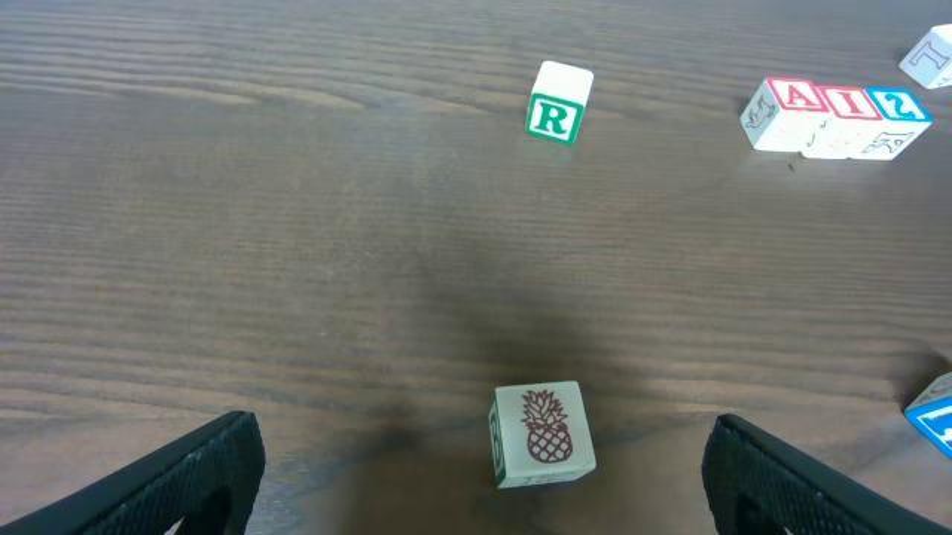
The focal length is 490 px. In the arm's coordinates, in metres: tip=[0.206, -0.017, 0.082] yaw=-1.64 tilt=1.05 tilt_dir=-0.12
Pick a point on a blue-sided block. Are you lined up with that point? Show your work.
Blue-sided block: pixel (908, 119)
Going straight down, the gripper lands at: (454, 506)
Offset right in the picture: about 0.246 m
Offset up in the picture: about 0.194 m
Picture right, in the arm's axes = (cos(yaw), sin(yaw)) = (cos(-1.64), sin(-1.64)) = (-0.069, -0.998)
Picture up, in the arm's axes = (-sin(yaw), cos(yaw)) = (0.998, -0.069)
Move = offset right * picture right + offset up * picture up = 0.246 * (-0.069, -0.998) + 0.194 * (0.998, -0.069) = (0.177, -0.259) m
New position = tip + move = (0.206, -0.017) + (0.177, -0.259) = (0.383, -0.276) m
Length of the move = sqrt(0.177^2 + (-0.259)^2) = 0.314 m
Lined up (within 0.02 m)? 0.314 >= 0.02, so no
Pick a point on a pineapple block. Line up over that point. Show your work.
Pineapple block: pixel (543, 452)
Going straight down, the gripper lands at: (454, 506)
Offset right in the picture: about 0.027 m
Offset up in the picture: about 0.012 m
Picture right, in the arm's axes = (cos(yaw), sin(yaw)) = (cos(-1.64), sin(-1.64)) = (-0.069, -0.998)
Picture up, in the arm's axes = (-sin(yaw), cos(yaw)) = (0.998, -0.069)
Move = offset right * picture right + offset up * picture up = 0.027 * (-0.069, -0.998) + 0.012 * (0.998, -0.069) = (0.010, -0.028) m
New position = tip + move = (0.206, -0.017) + (0.010, -0.028) = (0.216, -0.045) m
Length of the move = sqrt(0.010^2 + (-0.028)^2) = 0.030 m
Lined up before moving (within 0.02 m)? 0.030 >= 0.02, so no
